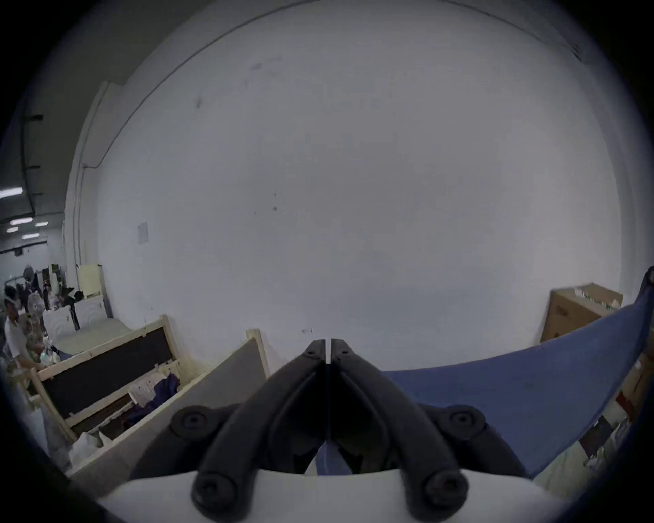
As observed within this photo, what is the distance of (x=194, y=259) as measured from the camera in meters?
0.92

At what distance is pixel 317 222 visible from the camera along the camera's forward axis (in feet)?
2.42

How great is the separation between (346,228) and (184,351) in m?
1.42

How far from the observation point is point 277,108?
2.260 feet

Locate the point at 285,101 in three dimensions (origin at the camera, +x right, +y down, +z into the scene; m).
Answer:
(-0.189, -0.737, 0.673)

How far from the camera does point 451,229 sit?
0.62 meters

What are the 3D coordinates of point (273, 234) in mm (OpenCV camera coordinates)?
(-225, -116, 788)

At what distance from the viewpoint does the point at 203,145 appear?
810 millimetres

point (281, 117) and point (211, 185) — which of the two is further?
point (211, 185)

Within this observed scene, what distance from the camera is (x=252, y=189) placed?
0.78 m

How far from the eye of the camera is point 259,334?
2.882ft

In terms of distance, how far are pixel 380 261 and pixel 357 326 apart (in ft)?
0.93

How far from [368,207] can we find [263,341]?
78.3cm

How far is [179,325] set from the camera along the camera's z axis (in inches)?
40.79

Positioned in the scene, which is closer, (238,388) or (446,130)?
(446,130)

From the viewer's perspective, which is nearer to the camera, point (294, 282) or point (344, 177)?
point (344, 177)

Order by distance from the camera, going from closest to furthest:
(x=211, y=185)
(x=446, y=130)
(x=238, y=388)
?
(x=446, y=130) → (x=238, y=388) → (x=211, y=185)

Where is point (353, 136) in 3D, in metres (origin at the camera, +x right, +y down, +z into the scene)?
(0.100, -0.487, 0.643)

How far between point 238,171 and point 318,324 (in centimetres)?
78.8

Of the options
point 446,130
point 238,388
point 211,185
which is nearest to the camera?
point 446,130

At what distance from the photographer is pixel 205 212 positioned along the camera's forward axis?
0.86m

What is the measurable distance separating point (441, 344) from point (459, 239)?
0.44 meters

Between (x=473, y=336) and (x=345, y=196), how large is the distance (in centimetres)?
80.9
